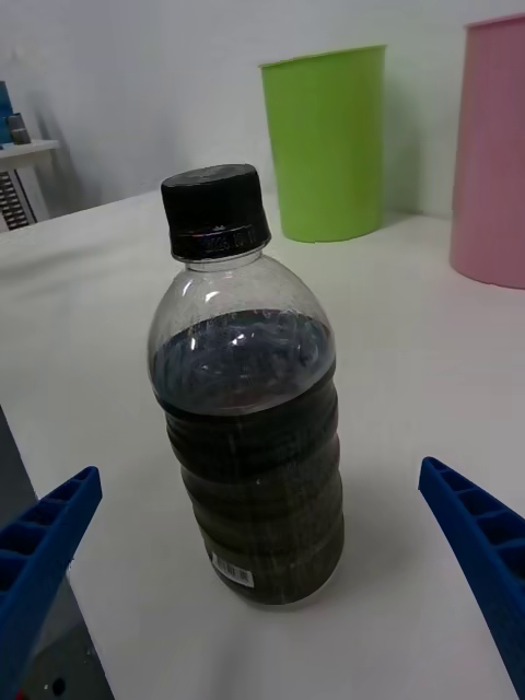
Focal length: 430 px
[request] Give me the depth of the pink bin at (x=493, y=152). (in millimetres)
[reply] 378 millimeters
[request] How much is the distance from the lime green bin at (x=325, y=141) to the PET bottle at (x=248, y=416), in millimetres?
[reply] 493 millimeters
[request] Report the point-to-point distance between the pink bin at (x=493, y=152) and the spot at (x=289, y=74). (in millimetres)
[reply] 257 millimeters
